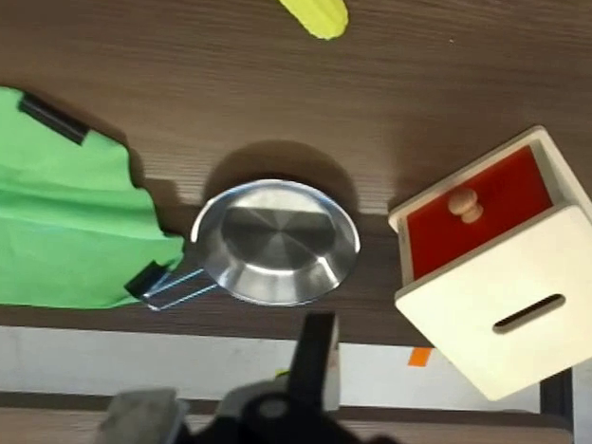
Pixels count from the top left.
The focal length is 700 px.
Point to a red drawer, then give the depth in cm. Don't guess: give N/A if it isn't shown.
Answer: (492, 215), 47.3cm
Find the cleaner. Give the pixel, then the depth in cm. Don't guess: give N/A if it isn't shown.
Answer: N/A
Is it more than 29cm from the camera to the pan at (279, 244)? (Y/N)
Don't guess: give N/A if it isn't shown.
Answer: Y
